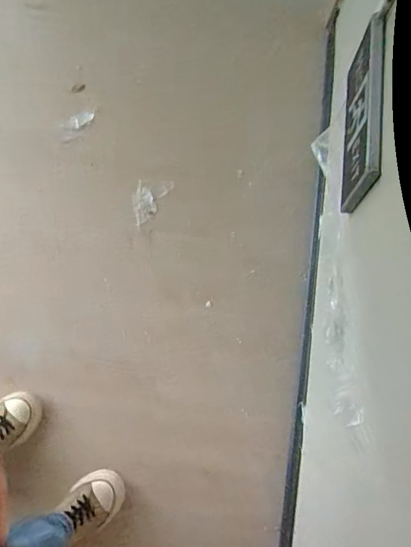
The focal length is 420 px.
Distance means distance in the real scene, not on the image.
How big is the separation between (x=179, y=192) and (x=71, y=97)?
1.387ft

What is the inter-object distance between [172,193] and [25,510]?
0.791 metres

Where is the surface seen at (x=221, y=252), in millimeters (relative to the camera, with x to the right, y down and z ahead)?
(40, -53, 1074)

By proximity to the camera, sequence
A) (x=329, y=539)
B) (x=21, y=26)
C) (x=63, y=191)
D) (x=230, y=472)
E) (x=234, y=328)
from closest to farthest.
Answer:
1. (x=329, y=539)
2. (x=230, y=472)
3. (x=234, y=328)
4. (x=63, y=191)
5. (x=21, y=26)

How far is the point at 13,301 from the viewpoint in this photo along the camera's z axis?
109.1 cm

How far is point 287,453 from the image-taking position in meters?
0.931

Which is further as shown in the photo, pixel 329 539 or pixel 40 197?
pixel 40 197

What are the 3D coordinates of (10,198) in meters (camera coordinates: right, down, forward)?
(-0.539, -0.207, 1.172)

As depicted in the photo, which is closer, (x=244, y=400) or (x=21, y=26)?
(x=244, y=400)

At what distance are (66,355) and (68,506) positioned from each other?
319 mm

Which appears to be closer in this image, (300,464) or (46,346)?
(300,464)

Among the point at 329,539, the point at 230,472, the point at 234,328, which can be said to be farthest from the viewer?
the point at 234,328

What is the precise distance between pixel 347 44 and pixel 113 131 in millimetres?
741

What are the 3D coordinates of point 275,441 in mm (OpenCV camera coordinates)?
(154, 371, 936)

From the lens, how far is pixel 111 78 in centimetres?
120.3

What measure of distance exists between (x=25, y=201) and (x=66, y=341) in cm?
42.1

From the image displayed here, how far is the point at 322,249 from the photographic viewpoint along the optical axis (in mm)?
1038

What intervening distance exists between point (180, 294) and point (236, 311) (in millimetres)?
144

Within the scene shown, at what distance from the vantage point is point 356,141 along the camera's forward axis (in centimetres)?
76.1

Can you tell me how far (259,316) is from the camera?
1.025m

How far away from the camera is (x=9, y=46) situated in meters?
1.302

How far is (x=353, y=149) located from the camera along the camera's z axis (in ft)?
2.529

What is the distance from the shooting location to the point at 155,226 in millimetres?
1116
